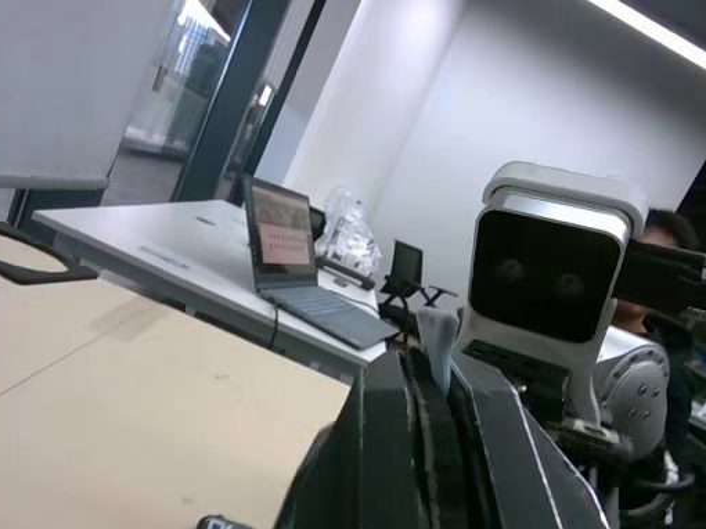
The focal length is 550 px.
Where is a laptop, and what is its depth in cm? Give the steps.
Location: (278, 213)
Edge pixels: (245, 191), (352, 346)
Size in the image = √((352 - 245)² + (346 - 191)²) = 188 px
True size ≈ 38.0 cm
Distance = focal length · true size / size in the image = 550 · 38.0 / 188 = 111.2 cm
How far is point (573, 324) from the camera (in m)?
0.16
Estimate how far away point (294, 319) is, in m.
1.02
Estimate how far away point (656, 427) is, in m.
0.25
